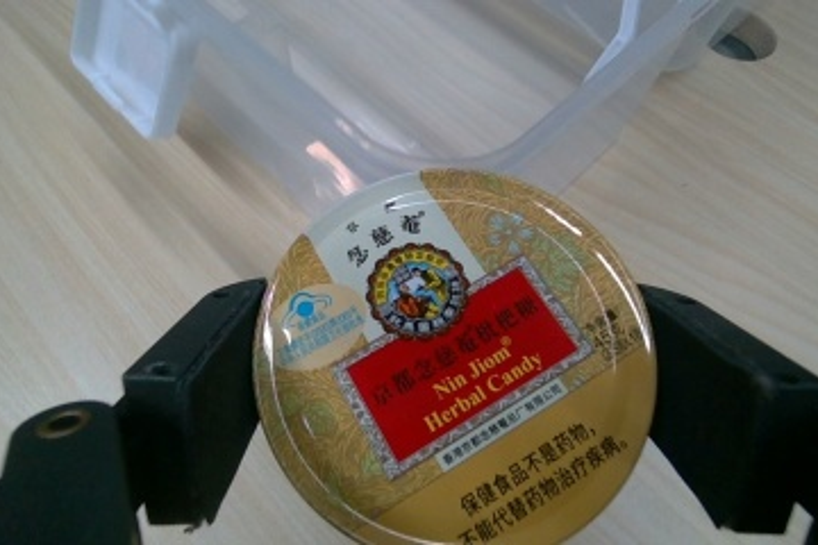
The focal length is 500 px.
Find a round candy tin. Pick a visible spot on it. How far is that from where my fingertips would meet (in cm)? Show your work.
Where the fingertips would meet: at (433, 301), depth ≈ 11.2 cm
Round candy tin: at (457, 364), depth ≈ 7.1 cm
Forward = object depth - fingertip depth = 7.1 - 11.2 = -4.1 cm
Right of the fingertips ≈ 0.0 cm
Down from the fingertips ≈ 0.7 cm
Total distance = √(forward² + right² + down²) = √((-4.1)² + 0.0² + 0.7²) = 4.2 cm
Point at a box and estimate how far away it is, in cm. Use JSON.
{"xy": [364, 91], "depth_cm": 28.7}
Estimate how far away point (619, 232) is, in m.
0.25
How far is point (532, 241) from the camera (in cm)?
7.7
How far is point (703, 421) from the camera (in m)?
0.07
